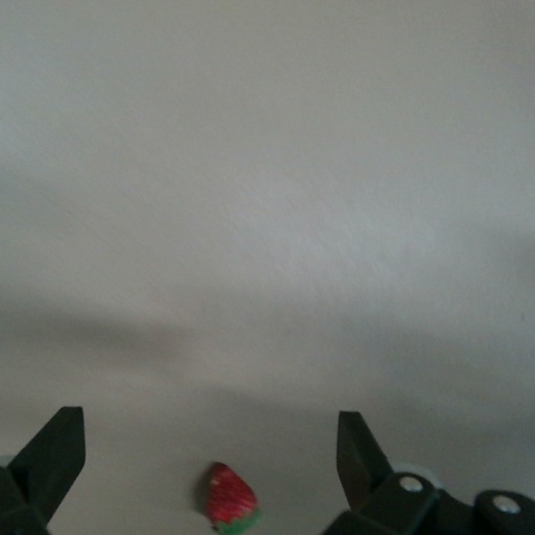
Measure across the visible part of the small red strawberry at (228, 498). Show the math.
True size ≈ 2.7 cm
Opposite edges: (208, 498), (256, 498)
Apparent size = 256 − 208 = 48 px
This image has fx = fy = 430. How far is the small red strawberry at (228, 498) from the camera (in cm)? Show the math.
Depth = focal length × true size ÷ apparent size = 430 × 2.7 ÷ 48 = 24.2 cm
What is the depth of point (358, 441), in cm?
12.6
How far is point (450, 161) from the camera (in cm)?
27.1
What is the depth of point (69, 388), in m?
0.236
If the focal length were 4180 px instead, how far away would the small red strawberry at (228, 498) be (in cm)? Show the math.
Depth = focal length × true size ÷ apparent size = 4180 × 2.7 ÷ 48 = 235.1 cm
